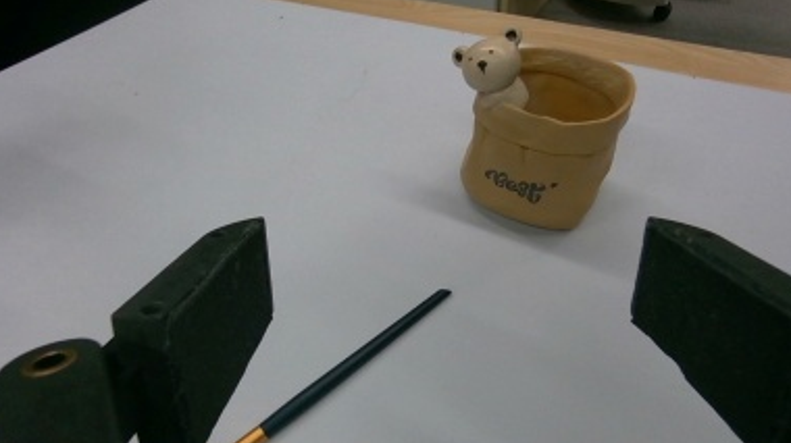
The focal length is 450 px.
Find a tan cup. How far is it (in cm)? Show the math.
Pixel: (536, 165)
Edges: (514, 219), (572, 54)
Apparent size = √((572 - 514)² + (219 - 54)²) = 175 px
Physical size ≈ 9.5 cm
Depth = focal length · physical size / apparent size = 450 · 9.5 / 175 = 24.4 cm
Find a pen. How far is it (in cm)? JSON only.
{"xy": [342, 371], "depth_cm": 20.9}
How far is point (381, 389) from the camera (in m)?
0.20
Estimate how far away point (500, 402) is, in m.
0.20
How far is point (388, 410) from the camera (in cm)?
19.8
